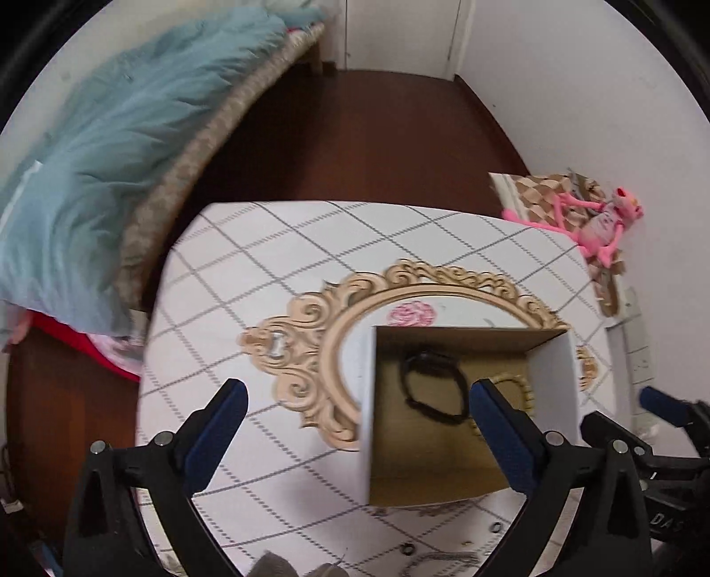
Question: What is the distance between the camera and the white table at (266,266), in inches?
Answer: Its depth is about 10.8 in.

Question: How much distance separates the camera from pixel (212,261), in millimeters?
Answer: It's roughly 274 mm from the lens.

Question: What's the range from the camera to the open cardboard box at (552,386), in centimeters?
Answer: I'd say 19.1 cm.

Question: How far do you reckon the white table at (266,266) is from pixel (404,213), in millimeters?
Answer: 169 mm

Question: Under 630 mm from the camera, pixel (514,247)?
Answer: yes

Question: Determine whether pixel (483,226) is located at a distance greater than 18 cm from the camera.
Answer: yes

